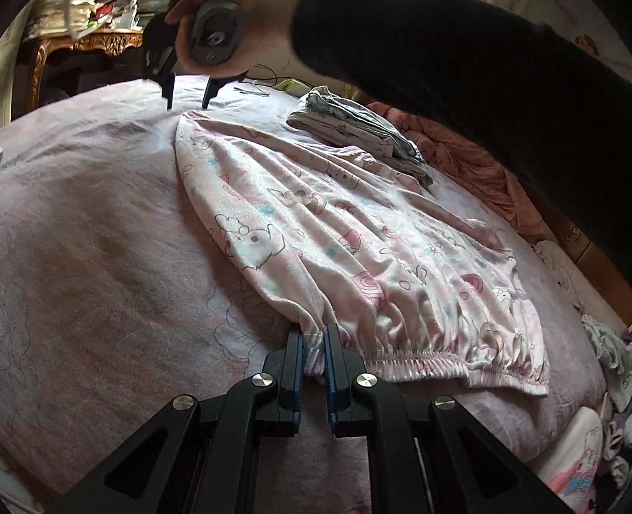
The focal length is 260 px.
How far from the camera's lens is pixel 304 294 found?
4.82 inches

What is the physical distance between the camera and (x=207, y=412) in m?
0.06

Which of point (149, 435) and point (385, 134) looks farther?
point (385, 134)

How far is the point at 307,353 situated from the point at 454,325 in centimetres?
11.3

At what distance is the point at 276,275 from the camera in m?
0.13

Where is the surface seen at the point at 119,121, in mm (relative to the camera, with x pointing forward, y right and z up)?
(197, -224, 159)

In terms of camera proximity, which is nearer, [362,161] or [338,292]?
[338,292]

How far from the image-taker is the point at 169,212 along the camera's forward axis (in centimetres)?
14.2

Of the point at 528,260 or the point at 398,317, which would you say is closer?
the point at 398,317

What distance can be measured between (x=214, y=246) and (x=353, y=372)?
103mm

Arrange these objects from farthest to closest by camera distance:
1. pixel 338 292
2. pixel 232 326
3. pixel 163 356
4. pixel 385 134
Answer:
pixel 385 134
pixel 338 292
pixel 232 326
pixel 163 356

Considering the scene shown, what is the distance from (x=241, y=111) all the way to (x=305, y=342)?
0.49 m

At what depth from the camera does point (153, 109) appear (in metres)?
0.29

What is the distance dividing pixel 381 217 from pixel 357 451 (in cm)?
22.4

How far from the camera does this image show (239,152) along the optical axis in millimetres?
242

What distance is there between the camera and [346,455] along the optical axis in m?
0.09

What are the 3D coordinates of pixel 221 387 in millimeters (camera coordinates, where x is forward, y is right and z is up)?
(85, -37, -51)

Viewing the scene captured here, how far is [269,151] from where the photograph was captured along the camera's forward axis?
0.881 feet

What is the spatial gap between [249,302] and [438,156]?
3.546 ft

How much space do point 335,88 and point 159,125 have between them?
3.937 feet

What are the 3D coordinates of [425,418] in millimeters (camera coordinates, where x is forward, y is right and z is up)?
(58, 32, -46)

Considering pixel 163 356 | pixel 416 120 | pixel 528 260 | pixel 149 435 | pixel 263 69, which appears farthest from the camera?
pixel 263 69

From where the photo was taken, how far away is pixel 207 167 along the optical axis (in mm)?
194
